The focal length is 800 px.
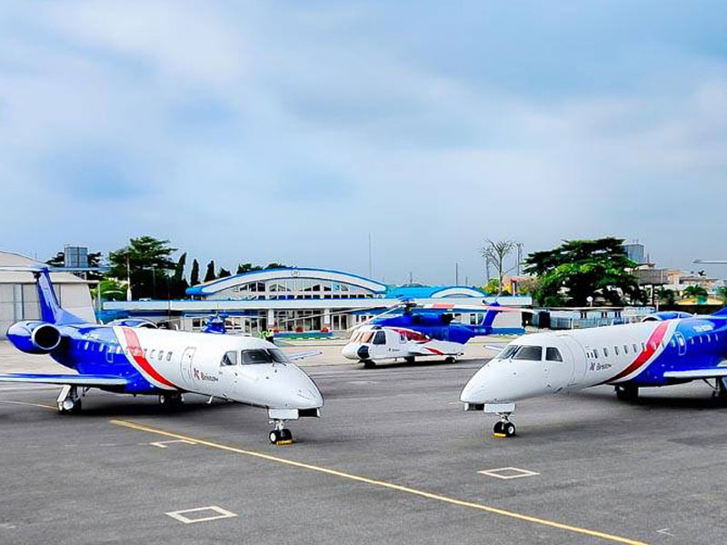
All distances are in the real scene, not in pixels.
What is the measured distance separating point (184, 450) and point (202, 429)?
10.2 ft

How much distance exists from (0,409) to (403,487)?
18.4 meters

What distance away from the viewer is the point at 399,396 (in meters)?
29.8

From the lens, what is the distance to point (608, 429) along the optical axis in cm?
2142

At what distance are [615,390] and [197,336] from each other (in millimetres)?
15049

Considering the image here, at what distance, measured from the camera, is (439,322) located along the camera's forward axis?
4597cm

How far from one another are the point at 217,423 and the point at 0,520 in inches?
407

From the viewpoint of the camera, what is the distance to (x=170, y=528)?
12.2 metres

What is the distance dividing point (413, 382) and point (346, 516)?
22253mm

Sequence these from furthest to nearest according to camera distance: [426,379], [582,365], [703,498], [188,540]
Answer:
[426,379]
[582,365]
[703,498]
[188,540]

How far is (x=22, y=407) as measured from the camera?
2794 cm

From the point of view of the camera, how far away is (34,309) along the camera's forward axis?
7612 centimetres

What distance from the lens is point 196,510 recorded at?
1327 centimetres

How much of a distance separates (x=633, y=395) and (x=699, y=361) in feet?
8.01

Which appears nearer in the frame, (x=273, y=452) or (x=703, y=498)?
(x=703, y=498)

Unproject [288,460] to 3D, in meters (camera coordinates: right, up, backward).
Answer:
(-1.63, -4.09, -17.42)

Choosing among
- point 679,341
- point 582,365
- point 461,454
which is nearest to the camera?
point 461,454

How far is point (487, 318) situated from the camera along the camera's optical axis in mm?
47094

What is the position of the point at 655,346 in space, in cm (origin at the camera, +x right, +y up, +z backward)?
(921, -234, -2522)

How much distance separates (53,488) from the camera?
49.6 ft

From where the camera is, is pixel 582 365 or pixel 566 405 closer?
pixel 582 365

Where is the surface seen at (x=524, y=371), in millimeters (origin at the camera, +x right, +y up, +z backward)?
(4109, -2535, -20375)

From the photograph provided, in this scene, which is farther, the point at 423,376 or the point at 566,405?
the point at 423,376
